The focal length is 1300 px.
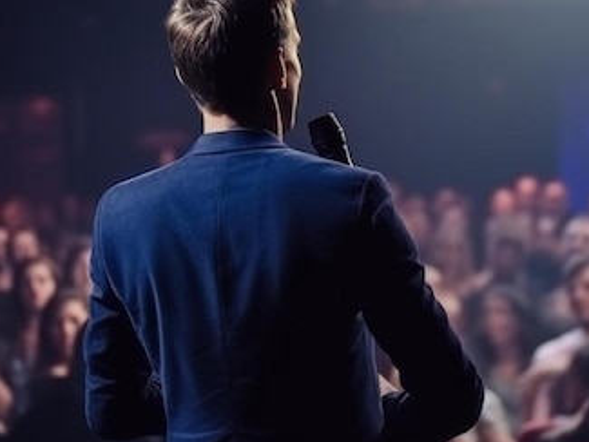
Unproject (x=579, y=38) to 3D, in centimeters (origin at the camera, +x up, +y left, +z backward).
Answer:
(65, -101, -466)

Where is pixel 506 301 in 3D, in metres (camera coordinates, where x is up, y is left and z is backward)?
(-0.28, -0.72, -4.45)

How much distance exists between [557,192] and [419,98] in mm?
618

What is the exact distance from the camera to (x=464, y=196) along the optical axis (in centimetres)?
482

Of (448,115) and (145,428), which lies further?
(448,115)

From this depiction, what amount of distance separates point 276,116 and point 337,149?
0.24 feet

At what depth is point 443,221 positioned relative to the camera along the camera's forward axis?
4.76m

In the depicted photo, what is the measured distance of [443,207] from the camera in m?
4.80

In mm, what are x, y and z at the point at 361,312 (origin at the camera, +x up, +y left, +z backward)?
(-89, -65, -1269)

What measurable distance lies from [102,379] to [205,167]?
27 centimetres

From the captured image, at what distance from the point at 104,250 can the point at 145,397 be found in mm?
167

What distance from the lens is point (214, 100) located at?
1.33m

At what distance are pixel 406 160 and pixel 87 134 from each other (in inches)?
47.4

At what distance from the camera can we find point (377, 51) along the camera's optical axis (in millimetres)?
4948

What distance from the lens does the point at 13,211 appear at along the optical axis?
4.82 meters

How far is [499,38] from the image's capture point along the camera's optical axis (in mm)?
4869

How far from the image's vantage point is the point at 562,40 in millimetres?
4785

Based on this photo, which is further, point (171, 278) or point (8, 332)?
point (8, 332)

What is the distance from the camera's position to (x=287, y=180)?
125 centimetres

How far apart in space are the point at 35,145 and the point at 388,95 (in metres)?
1.33
